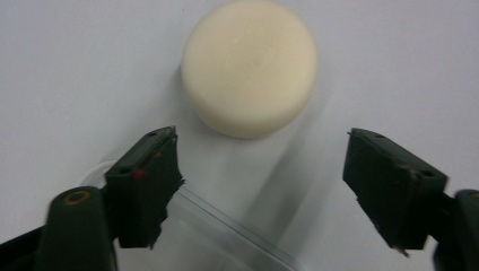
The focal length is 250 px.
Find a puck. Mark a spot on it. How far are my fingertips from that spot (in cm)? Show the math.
Where the fingertips would meet: at (260, 151), depth: about 11.4 cm
Puck: at (249, 63), depth: about 11.0 cm
Forward = object depth - fingertip depth = 11.0 - 11.4 = -0.4 cm
Right of the fingertips: about -0.5 cm
Down from the fingertips: about -4.0 cm
Total distance = sqrt(forward^2 + right^2 + down^2) = sqrt((-0.4)^2 + (-0.5)^2 + (-4.0)^2) = 4.1 cm
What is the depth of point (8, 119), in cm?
15.4
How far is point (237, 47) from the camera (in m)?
0.111
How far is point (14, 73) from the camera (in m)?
0.160
